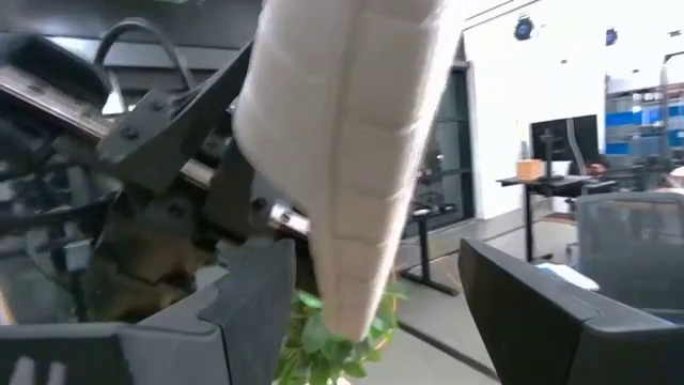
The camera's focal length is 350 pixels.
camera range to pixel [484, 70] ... 5.19 m
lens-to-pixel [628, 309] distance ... 0.06 m
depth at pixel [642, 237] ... 1.80 m
